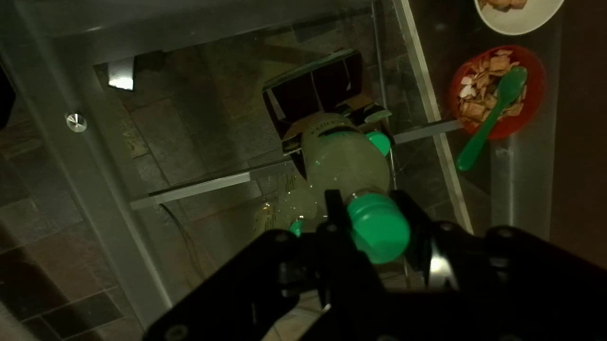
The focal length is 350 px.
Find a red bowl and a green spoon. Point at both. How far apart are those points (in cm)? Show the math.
Red bowl: pixel (534, 94), depth ≈ 46.4 cm
Green spoon: pixel (511, 87), depth ≈ 46.3 cm
Difference across the image ≈ 3.3 cm
Depth difference = 46.4 - 46.3 = 0.1 cm
Total distance = √(difference across the image² + depth difference²) = √(3.3² + 0.1²) = 3.3 cm
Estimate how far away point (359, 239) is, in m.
0.138
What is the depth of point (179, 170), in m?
1.280
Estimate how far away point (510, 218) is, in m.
0.597
